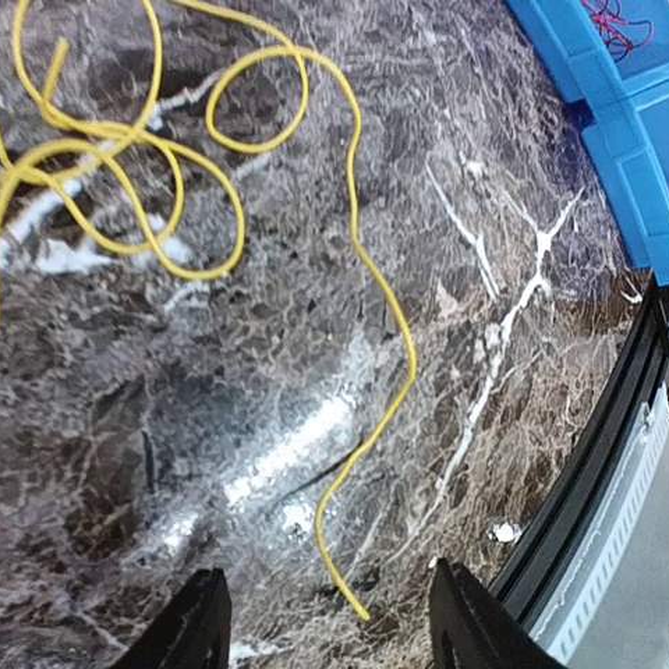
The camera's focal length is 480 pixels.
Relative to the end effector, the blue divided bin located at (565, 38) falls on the right.
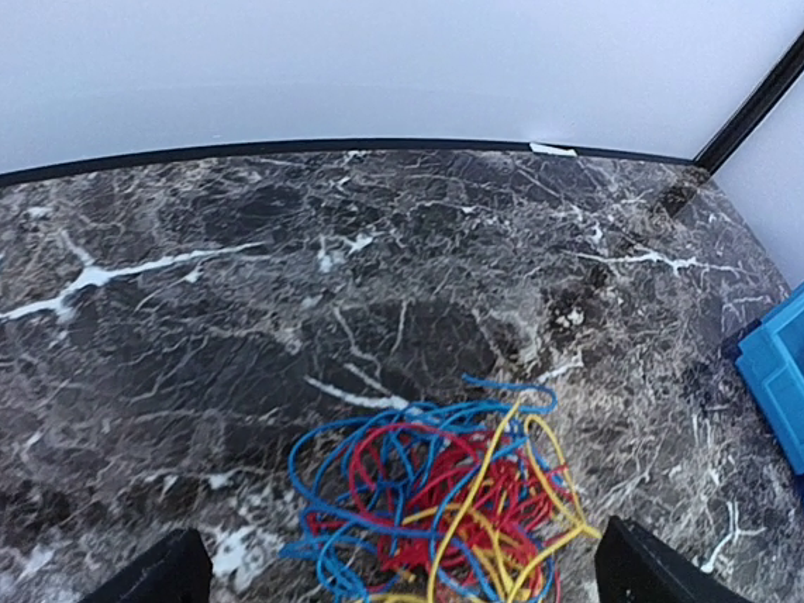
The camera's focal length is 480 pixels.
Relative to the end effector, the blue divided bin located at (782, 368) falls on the right.
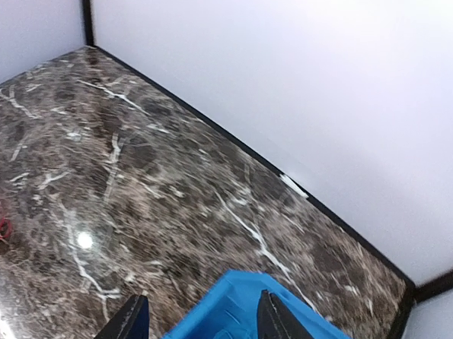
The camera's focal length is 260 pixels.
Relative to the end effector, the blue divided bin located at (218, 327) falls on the right.
